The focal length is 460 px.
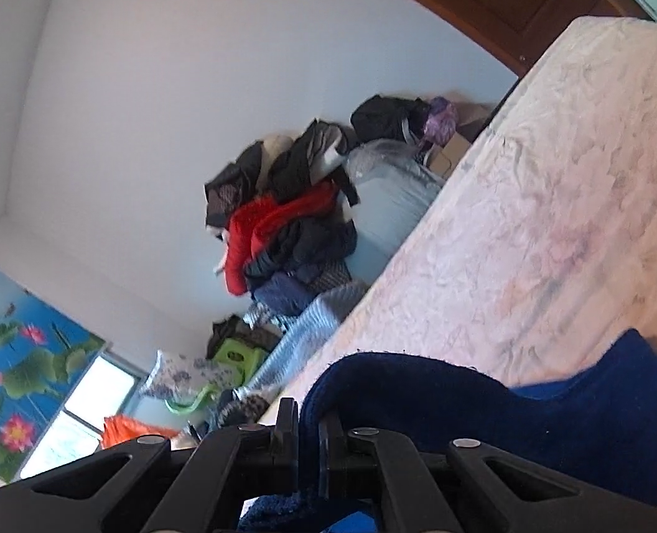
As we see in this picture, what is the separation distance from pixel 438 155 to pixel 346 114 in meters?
0.58

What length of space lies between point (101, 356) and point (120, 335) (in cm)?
23.3

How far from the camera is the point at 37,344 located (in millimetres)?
2483

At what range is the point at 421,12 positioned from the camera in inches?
77.87

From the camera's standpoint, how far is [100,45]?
2245mm

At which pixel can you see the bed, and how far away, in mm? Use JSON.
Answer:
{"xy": [590, 182], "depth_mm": 370}

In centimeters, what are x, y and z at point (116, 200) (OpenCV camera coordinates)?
(-137.0, -44.3, 276.5)

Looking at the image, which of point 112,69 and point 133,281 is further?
point 133,281

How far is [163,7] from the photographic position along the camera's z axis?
2.10m

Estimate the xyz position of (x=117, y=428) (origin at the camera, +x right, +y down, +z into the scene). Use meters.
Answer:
(-0.734, 0.560, 1.420)

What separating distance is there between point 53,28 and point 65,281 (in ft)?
5.78

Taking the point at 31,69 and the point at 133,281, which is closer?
the point at 31,69

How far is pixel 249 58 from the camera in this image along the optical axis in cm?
221.2

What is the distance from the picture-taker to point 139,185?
2.68m

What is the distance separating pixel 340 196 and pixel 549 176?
1.65m

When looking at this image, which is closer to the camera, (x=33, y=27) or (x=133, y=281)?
(x=33, y=27)

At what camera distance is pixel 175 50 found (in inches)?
87.58

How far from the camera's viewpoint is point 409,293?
2.137 feet
